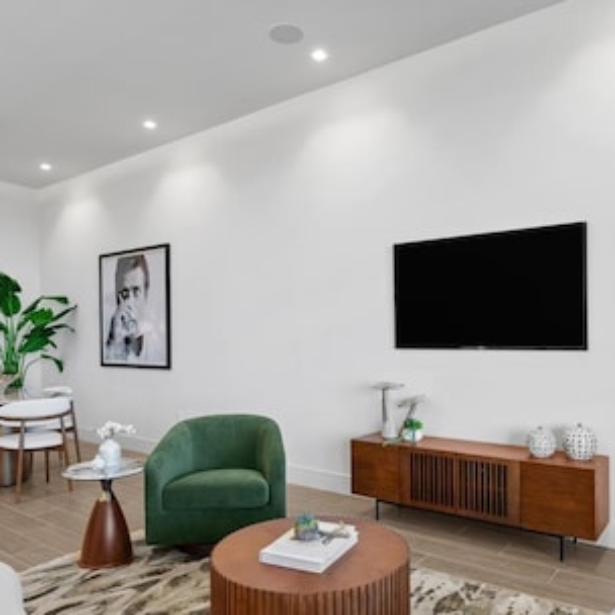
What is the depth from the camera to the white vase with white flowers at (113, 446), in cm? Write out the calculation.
Edges: (118, 422), (101, 468)
Real size parallel to the image plane ~ 28.1 cm
Size in pixels = sqrt((118 - 101)**2 + (468 - 422)**2) = 49 px
Focal length ~ 540 px
Distance = focal length * real size / size in pixels = 540 * 28.1 / 49 = 309.7 cm
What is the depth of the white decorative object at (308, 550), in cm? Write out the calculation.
Edges: (258, 560), (359, 533)
Real size parallel to the image plane ~ 40.0 cm
Size in pixels = sqrt((359 - 258)**2 + (560 - 533)**2) = 105 px
Distance = focal length * real size / size in pixels = 540 * 40.0 / 105 = 205.7 cm
